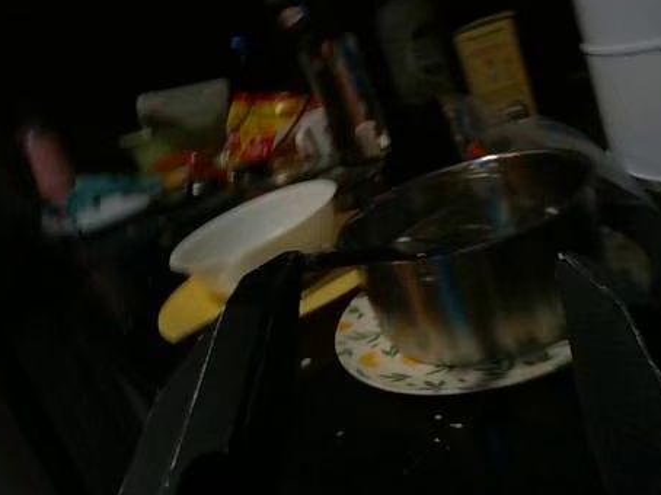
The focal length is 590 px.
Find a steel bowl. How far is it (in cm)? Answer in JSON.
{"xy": [485, 224], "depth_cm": 40.0}
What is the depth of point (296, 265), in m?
0.102
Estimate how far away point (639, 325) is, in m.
0.080
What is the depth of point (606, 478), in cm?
8.2
